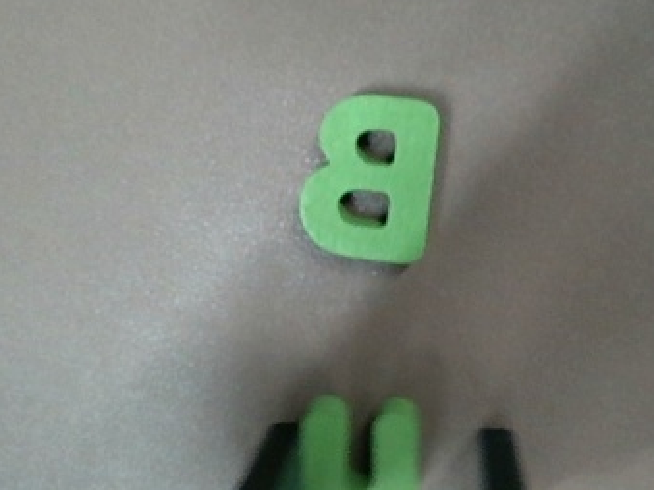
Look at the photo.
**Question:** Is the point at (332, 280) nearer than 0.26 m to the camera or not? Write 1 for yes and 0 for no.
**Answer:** 1

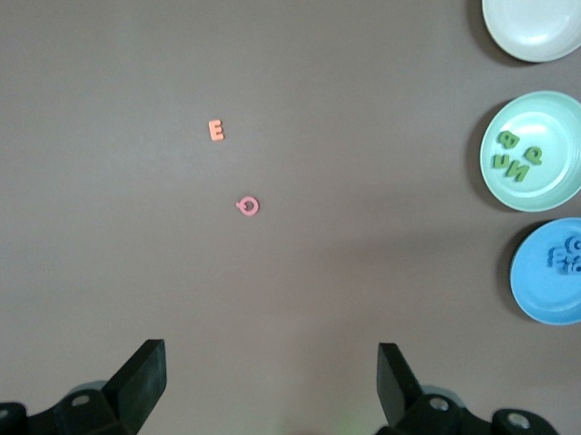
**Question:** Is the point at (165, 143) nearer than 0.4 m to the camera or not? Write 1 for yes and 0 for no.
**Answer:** 0

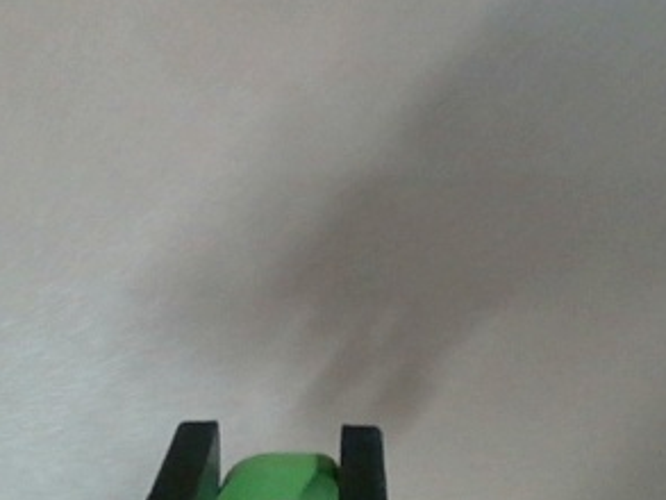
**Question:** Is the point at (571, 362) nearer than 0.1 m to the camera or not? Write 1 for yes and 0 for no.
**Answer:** 0

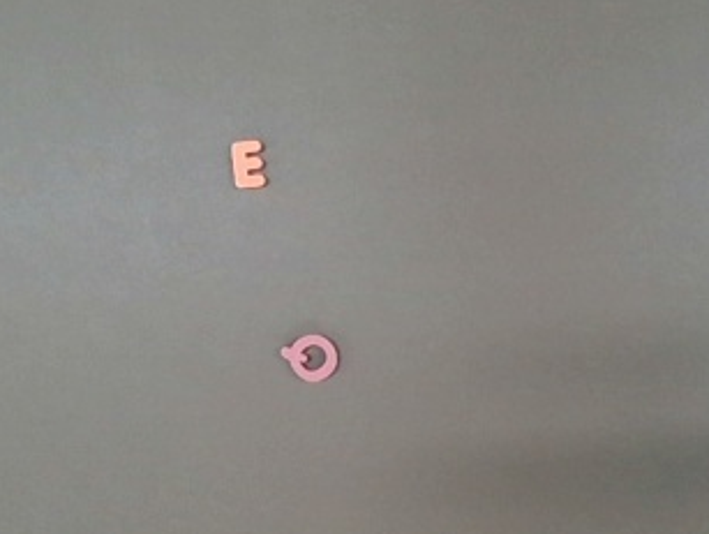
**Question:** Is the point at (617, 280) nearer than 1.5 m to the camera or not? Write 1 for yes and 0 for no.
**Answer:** 1

